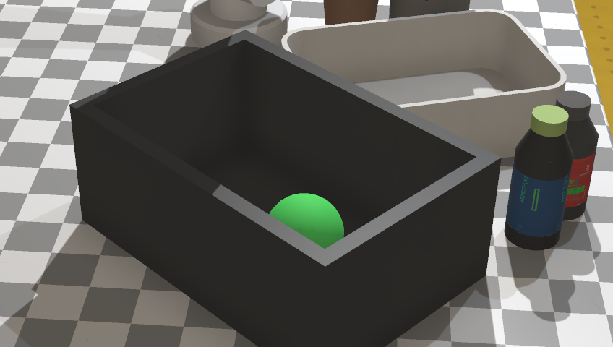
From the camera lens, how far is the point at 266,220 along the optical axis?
86.3 cm

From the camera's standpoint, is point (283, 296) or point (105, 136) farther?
point (105, 136)

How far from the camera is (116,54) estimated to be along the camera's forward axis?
1.317 m

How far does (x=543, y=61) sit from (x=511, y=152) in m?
0.103

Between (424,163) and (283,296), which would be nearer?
(283,296)

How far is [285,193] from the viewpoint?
109.5 cm

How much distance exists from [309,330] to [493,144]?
14.18 inches

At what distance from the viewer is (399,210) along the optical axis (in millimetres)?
877

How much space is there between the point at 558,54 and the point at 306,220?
501mm

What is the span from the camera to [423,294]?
940mm

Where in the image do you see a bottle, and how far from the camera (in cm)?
(540,181), 99.5 cm

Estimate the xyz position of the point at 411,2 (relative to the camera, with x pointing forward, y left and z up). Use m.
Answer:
(1.274, -0.113, 0.184)

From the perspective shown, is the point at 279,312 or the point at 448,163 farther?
the point at 448,163

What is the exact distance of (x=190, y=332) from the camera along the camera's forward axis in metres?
0.940

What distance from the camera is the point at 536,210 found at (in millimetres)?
1011

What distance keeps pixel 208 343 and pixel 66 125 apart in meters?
0.359

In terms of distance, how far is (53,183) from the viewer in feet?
3.635

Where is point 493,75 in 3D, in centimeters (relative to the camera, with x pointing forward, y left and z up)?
(128.6, -20.3, 10.6)
